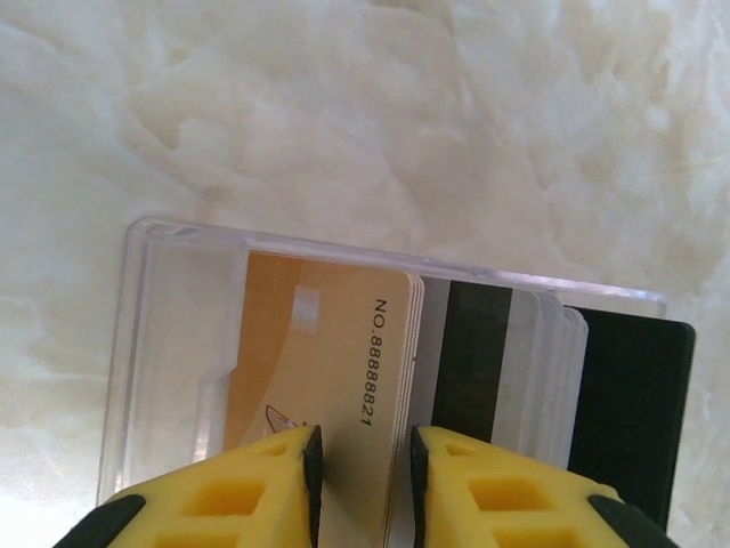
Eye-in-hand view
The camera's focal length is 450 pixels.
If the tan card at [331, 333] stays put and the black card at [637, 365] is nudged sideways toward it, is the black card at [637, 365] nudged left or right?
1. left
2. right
1
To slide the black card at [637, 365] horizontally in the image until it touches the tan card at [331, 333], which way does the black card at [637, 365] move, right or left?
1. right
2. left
2
